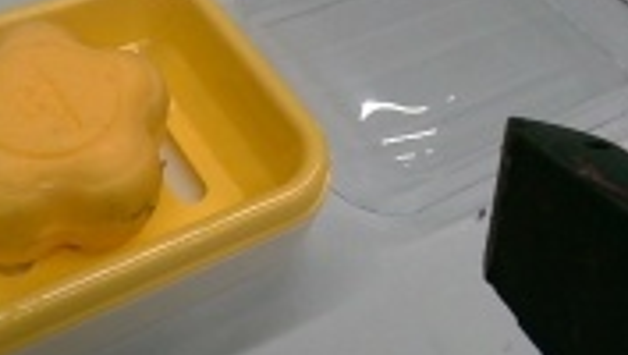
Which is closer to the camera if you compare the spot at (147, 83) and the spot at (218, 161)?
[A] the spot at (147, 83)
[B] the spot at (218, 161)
[A]
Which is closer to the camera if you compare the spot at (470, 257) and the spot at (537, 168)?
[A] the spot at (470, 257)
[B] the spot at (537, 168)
[B]
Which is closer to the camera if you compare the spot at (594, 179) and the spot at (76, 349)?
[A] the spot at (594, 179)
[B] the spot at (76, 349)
[A]
